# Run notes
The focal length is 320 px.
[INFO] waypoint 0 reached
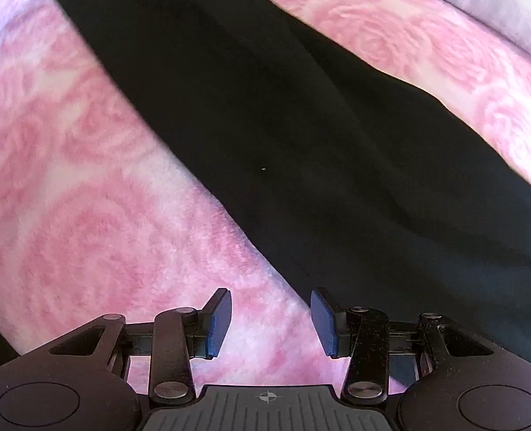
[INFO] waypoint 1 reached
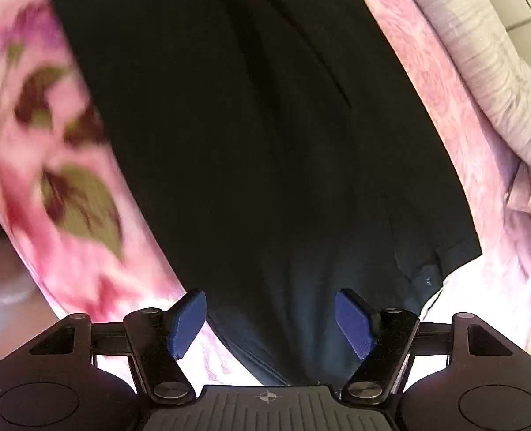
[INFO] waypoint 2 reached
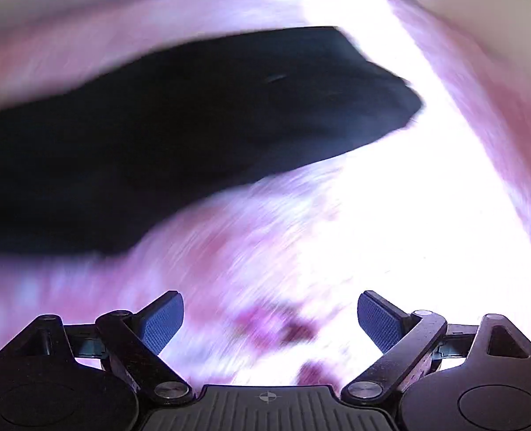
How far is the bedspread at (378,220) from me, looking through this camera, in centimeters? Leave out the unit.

24.7

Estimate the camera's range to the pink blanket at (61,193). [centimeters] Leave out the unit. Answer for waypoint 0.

21.7

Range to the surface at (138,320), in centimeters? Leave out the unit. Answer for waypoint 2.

8.8

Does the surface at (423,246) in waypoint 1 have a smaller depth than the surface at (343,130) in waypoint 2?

no

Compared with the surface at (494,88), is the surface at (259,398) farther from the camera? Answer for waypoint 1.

no

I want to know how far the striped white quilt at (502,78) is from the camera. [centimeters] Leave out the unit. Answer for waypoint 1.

55.2

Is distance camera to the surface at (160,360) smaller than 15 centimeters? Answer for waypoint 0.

yes

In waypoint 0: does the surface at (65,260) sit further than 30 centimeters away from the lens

no

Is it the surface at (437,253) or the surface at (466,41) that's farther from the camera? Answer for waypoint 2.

surface at (466,41)

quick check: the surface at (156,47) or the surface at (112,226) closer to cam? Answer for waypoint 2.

surface at (112,226)

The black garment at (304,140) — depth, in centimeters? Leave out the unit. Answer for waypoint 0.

25.5

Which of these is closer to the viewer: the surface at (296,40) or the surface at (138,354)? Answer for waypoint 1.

surface at (138,354)

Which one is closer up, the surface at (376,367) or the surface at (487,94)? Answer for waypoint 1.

surface at (376,367)

